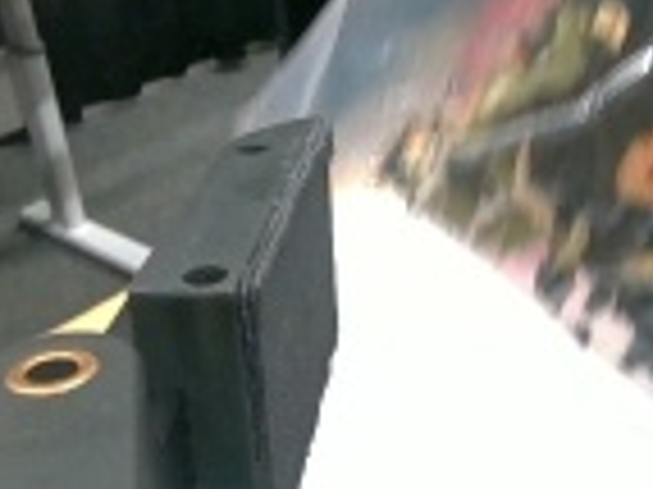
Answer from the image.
* **the surface at column 66, row 299 minus the surface at column 518, row 459 depth:** 1.48 m
* **viewer distance to the surface at column 125, row 121:** 2.65 m
* **the surface at column 299, row 253 distance to camera:** 0.09 m
* **viewer distance to the surface at column 11, row 427:** 0.07 m
* **spatial distance the surface at column 66, row 299 to the surface at column 102, row 57:** 0.92 m
* **camera range to the surface at column 102, row 57:** 2.63 m
